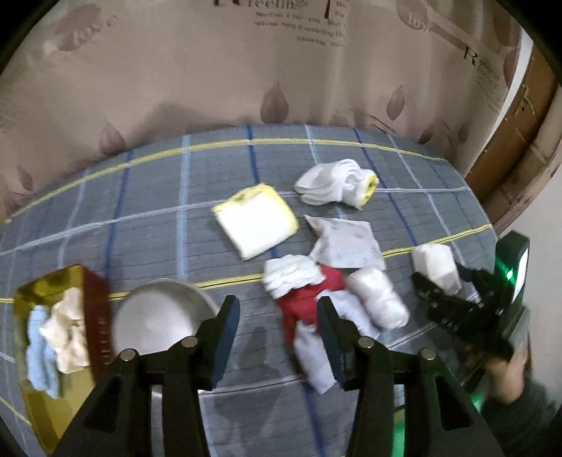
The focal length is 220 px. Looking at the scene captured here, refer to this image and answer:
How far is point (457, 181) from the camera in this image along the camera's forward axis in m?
0.380

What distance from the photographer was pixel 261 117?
0.333 meters

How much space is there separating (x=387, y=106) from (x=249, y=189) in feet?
1.195

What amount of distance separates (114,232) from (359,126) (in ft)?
1.583

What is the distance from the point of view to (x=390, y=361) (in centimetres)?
6.1

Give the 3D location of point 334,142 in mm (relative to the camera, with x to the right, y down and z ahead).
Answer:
(103, -180, 350)

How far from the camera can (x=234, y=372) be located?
17.3cm

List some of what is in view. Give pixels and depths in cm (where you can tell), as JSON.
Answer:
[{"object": "gold tray", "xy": [39, 415]}, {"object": "steel bowl", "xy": [158, 320], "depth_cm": 15.1}]

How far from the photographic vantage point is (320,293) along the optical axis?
19.4 centimetres

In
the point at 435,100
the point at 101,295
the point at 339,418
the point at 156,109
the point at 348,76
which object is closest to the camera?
the point at 339,418

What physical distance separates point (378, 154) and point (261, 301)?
34.8 cm

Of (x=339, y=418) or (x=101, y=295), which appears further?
(x=101, y=295)

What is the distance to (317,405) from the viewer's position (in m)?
0.160

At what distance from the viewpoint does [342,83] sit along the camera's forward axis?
11.37 inches

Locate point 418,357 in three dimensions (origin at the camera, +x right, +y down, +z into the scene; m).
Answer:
(0.055, 0.045, 0.062)

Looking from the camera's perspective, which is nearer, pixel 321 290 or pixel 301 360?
pixel 301 360

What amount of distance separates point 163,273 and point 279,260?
0.134 meters

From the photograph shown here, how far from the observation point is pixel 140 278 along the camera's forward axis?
0.208 m
